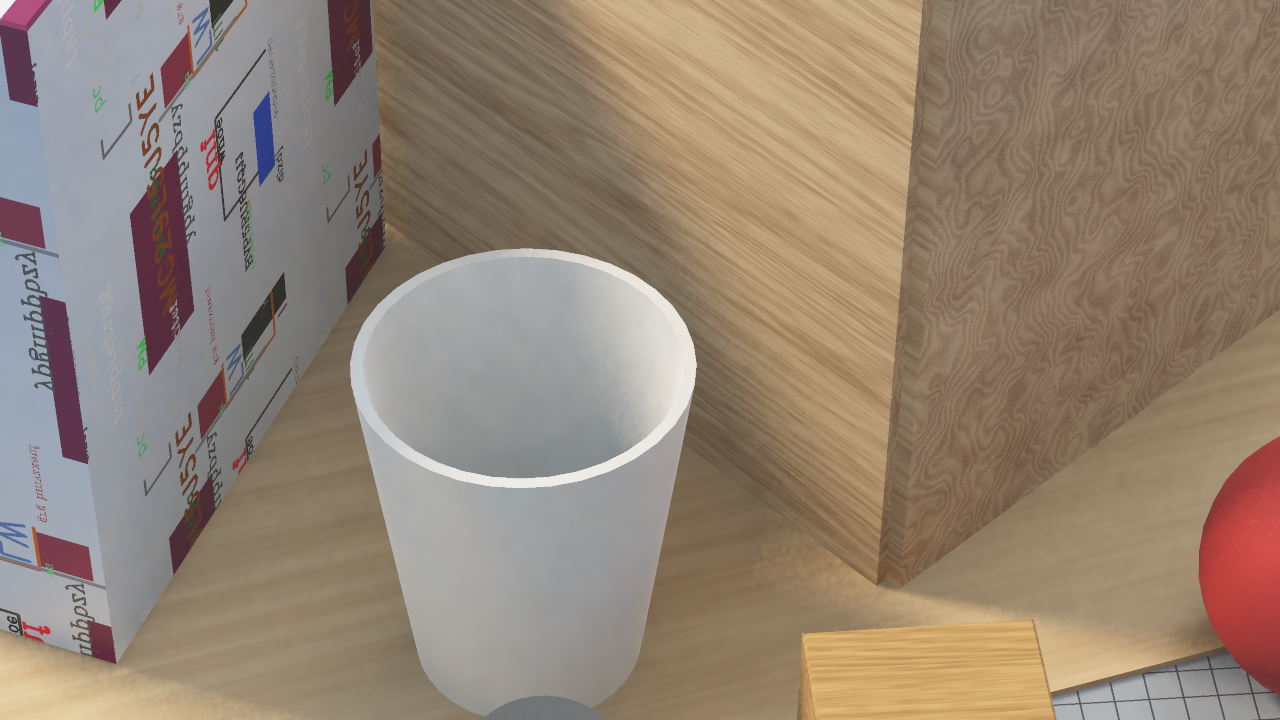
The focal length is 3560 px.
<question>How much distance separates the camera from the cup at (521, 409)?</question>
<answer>883 millimetres.</answer>
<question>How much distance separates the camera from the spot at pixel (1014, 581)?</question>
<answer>910 millimetres.</answer>
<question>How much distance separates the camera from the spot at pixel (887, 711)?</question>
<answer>804 millimetres.</answer>
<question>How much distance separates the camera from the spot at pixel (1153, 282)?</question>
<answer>920 millimetres.</answer>
